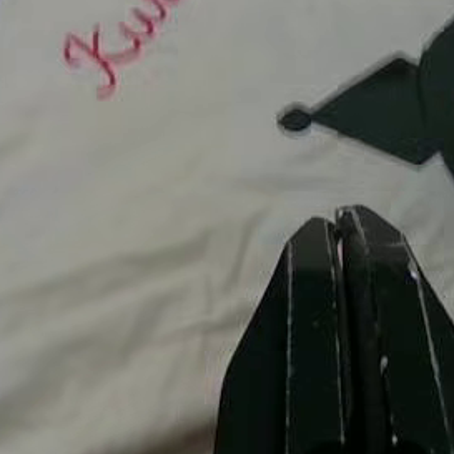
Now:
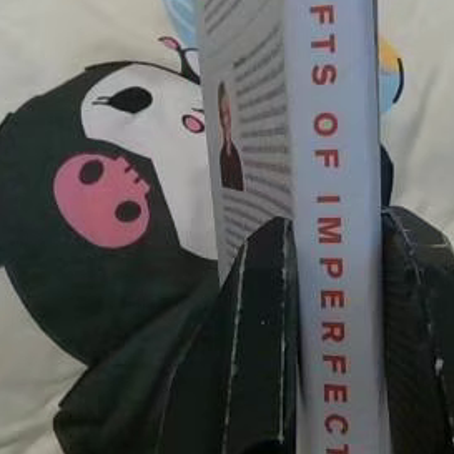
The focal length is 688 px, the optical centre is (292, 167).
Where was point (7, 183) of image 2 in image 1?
[428, 95]
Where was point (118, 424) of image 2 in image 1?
out of view
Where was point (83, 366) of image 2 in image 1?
out of view
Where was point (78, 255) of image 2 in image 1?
out of view
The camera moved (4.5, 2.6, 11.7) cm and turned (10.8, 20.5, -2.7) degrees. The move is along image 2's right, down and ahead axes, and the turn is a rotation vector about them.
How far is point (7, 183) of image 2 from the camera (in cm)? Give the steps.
Same point in image 1: (428, 95)
Lens distortion: small
With the camera's turn undone = (428, 95) rotated by (-10.8, -20.5, 2.7) degrees = (179, 227)
Parallax in x = 179 - 7 = 172 px
Pixels from centre = 179 - 292 = -113 px
Depth = (focal length × move right - pixels from centre × move ahead) / parallax = (688 × 4.5 - (-113) × 11.7) / 172 = (3096 - (-1322.1)) / 172 = 4418.1 / 172 = 25.7 cm
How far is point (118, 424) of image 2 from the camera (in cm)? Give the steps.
Same point in image 1: out of view, so can't triangulate
Estimated depth ≈ 23.8 cm
